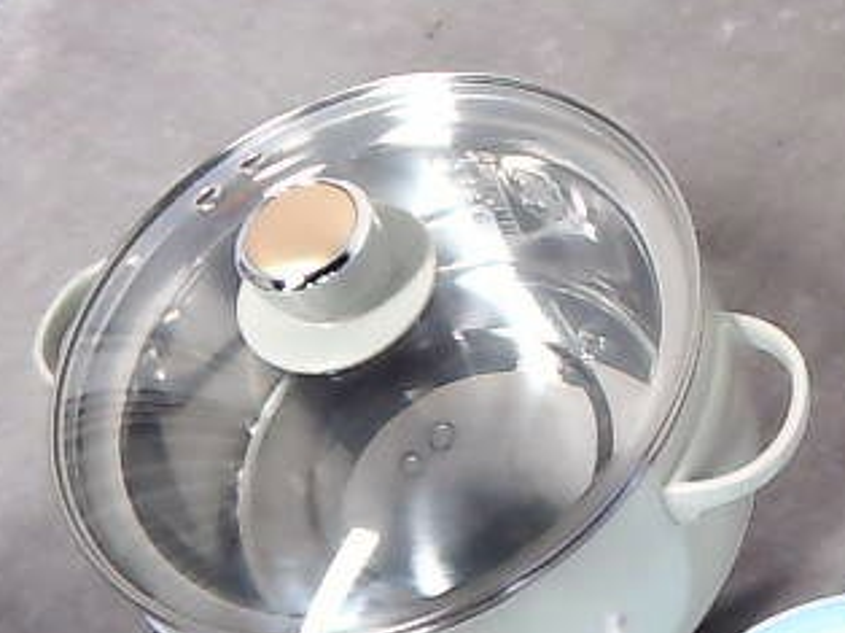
Would a 0.34 meters slot accommodate the lid at pixel (364, 432) widthwise? Answer yes or no.
yes
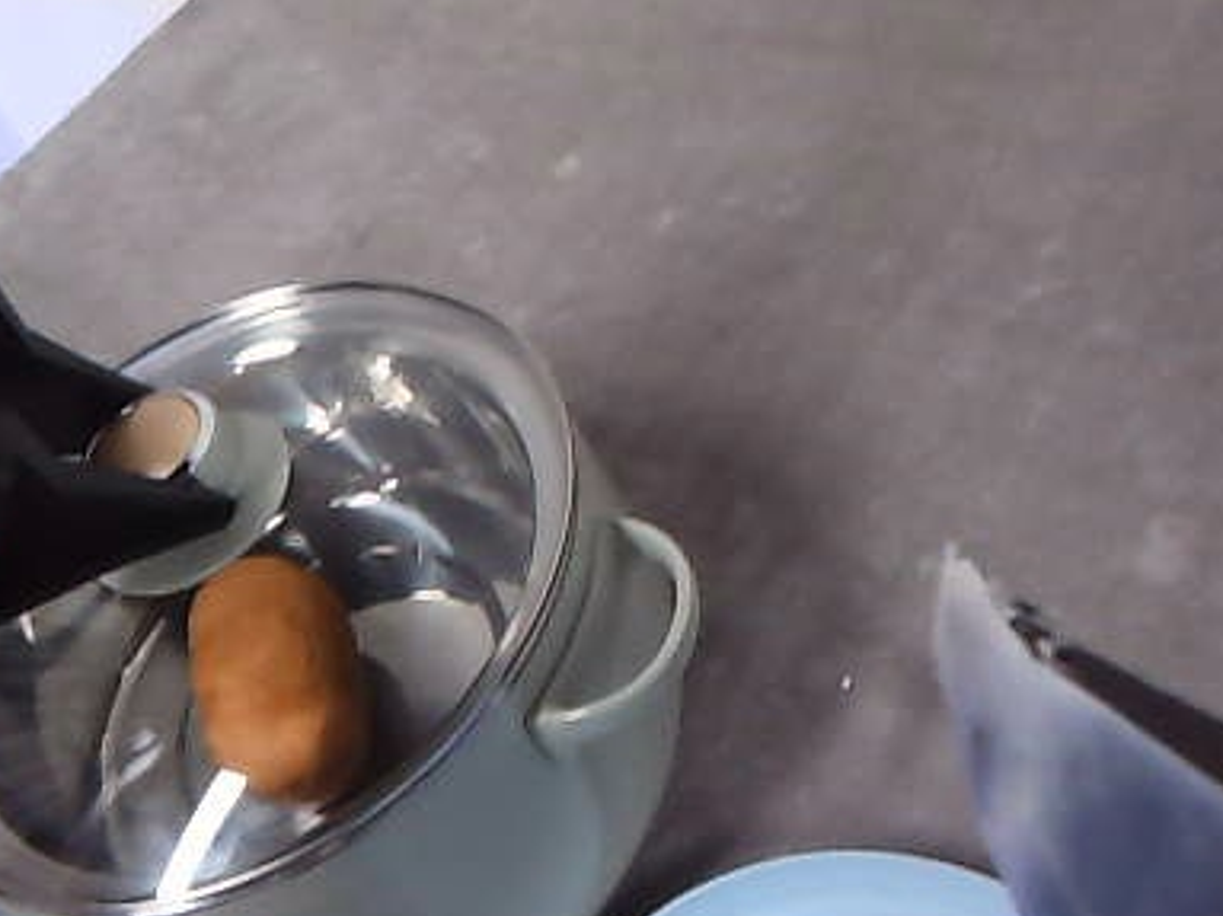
Would a 0.023 meters slot accommodate the potato at pixel (282, 700) widthwise? Answer yes or no.
no
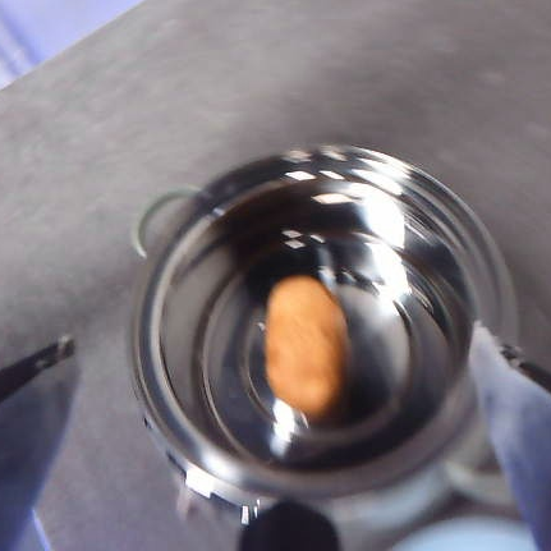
Would a 0.1 meters slot accommodate the orange-brown potato at pixel (304, 345) widthwise? Answer yes or no.
yes
